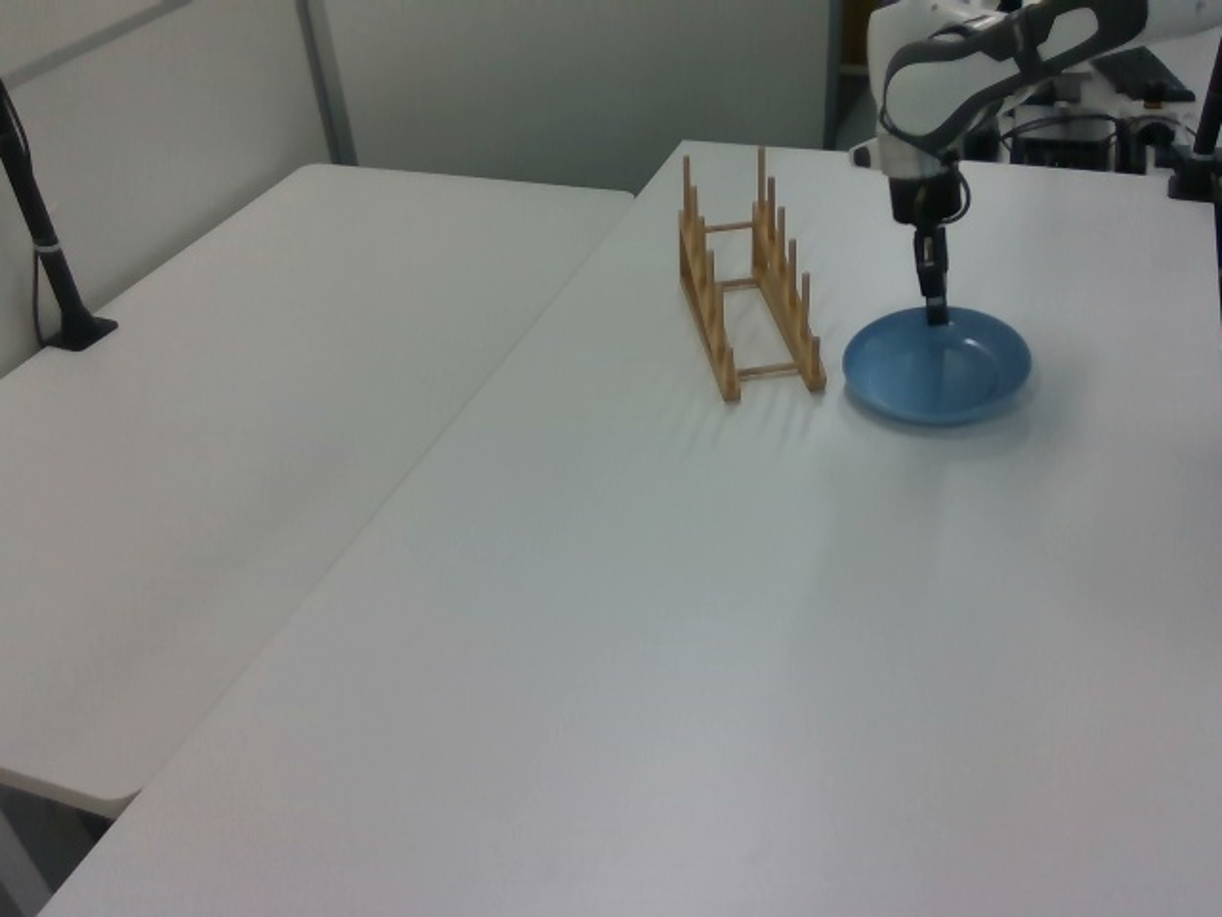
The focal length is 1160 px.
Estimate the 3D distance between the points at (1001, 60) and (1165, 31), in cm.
13.2
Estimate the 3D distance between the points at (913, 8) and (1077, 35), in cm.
22.4
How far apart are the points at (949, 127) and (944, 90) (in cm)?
3.7
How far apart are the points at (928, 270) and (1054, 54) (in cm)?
30.3
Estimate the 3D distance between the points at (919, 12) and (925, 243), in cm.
24.1
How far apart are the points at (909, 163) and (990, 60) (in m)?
0.202
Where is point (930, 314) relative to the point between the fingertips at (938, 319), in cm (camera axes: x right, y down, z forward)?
-1.2, -0.5, -1.1
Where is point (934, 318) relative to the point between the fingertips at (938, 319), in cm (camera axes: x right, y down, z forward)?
-0.9, 0.0, -1.7
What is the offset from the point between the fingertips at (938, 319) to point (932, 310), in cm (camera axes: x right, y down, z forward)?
-1.2, -0.9, -2.1
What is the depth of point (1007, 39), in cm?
102.7
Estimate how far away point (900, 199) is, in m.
1.275
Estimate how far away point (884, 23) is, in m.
1.187
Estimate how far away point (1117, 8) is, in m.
0.963
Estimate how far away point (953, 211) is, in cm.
127.0
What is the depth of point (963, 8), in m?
1.164
